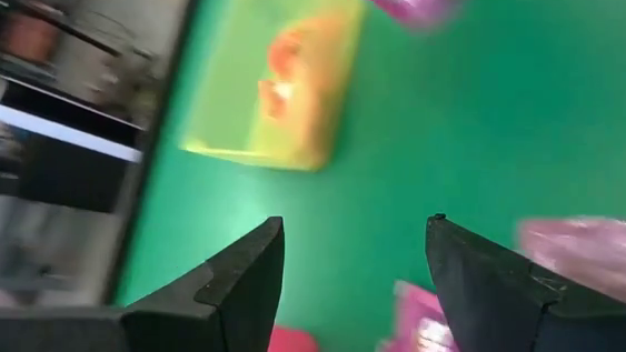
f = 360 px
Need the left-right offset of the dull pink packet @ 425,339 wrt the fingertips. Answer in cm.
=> Roughly 4.6 centimetres right for the dull pink packet @ 425,339.
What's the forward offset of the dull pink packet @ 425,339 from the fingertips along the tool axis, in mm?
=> Around 58 millimetres forward.
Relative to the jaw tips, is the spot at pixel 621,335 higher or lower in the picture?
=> In the picture, the spot at pixel 621,335 appears lower than the jaw tips.
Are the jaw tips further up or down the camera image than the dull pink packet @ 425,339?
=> In the camera image, the jaw tips appear further up.
